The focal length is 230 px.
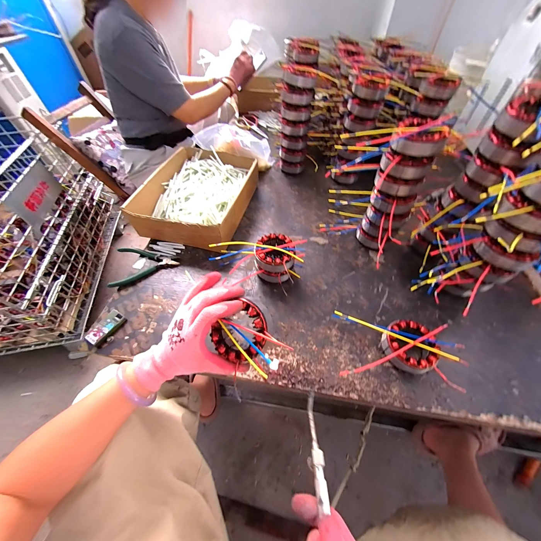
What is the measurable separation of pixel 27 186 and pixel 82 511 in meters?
0.933

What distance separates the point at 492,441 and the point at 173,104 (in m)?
1.406

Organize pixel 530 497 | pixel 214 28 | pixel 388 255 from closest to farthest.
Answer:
1. pixel 388 255
2. pixel 530 497
3. pixel 214 28

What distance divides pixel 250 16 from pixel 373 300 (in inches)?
72.70

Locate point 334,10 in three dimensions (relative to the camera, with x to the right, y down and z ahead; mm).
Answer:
(376, -1528, 1338)

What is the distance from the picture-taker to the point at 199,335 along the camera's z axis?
283 mm

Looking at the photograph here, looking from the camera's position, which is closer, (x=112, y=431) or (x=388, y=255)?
(x=112, y=431)

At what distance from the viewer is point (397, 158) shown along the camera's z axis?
40.9cm

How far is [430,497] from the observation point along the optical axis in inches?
27.05

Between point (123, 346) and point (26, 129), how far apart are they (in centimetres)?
125.8

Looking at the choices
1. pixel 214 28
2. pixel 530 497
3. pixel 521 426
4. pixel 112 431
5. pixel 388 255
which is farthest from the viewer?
pixel 214 28

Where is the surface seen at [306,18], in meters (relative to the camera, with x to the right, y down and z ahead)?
(0.220, -1.534, 1.384)

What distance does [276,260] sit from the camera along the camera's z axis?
45.7 centimetres

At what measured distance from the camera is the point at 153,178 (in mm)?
594

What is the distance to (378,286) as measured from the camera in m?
0.509

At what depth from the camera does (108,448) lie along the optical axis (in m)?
0.307

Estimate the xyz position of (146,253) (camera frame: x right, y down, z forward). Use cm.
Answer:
(-30.6, -4.2, 56.0)

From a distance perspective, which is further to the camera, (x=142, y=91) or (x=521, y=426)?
(x=142, y=91)

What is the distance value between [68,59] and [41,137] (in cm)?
114.5

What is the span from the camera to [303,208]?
2.210 ft

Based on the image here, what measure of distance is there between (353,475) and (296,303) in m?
0.675

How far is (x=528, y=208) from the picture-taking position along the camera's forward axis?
1.041 feet

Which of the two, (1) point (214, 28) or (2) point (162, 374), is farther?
(1) point (214, 28)
